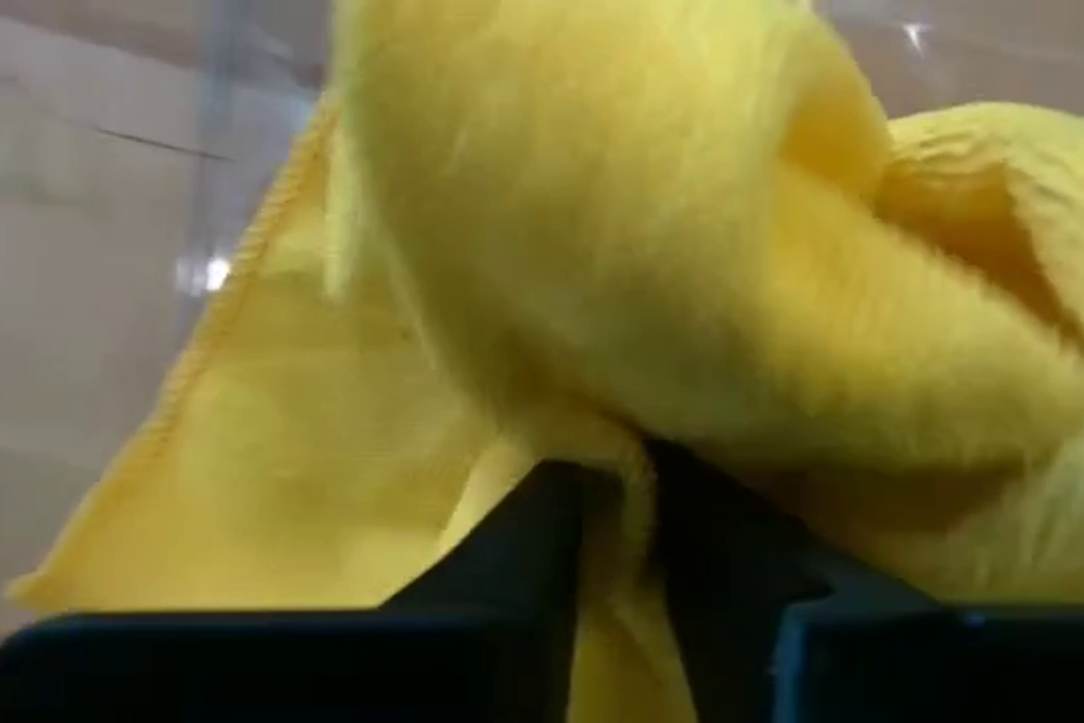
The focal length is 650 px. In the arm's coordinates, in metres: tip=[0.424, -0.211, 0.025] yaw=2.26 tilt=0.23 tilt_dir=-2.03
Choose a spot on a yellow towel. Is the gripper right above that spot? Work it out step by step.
Yellow towel: pixel (611, 233)
Spot straight below the gripper: (625, 475)
Offset right in the image ≈ -0.002 m
Offset up in the image ≈ 0.038 m
Image right, in the arm's axes = (cos(yaw), sin(yaw)) = (cos(2.26), sin(2.26)) = (-0.636, 0.772)
Image up, in the arm's axes = (-sin(yaw), cos(yaw)) = (-0.772, -0.636)
Move = offset right × image right + offset up × image up = -0.002 × (-0.636, 0.772) + 0.038 × (-0.772, -0.636) = (-0.028, -0.026) m
Target = tip + move = (0.424, -0.211) + (-0.028, -0.026) = (0.396, -0.237) m
Length of the move = √((-0.028)² + (-0.026)²) = 0.038 m
Lined up (within 0.02 m)? 0.038 ≥ 0.02, so no
